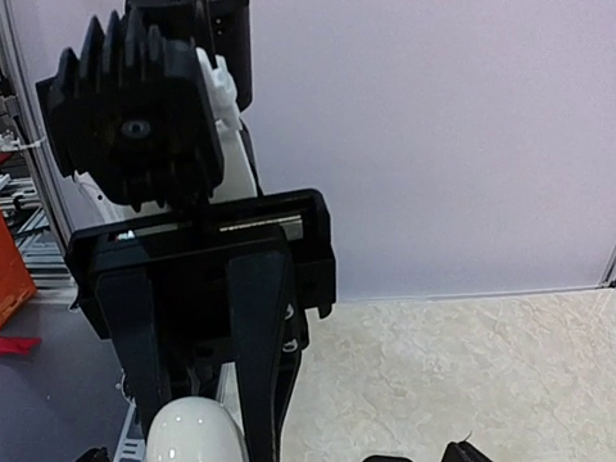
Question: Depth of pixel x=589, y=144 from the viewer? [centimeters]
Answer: About 59.8 cm.

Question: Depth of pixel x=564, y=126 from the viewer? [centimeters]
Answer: About 58.4 cm.

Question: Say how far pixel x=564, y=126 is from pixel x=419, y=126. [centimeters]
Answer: About 23.9 cm.

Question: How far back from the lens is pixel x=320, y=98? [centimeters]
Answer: About 56.8 cm.

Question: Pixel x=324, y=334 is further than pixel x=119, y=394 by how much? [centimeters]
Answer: About 10.1 cm.

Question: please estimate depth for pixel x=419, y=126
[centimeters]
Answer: About 59.0 cm.

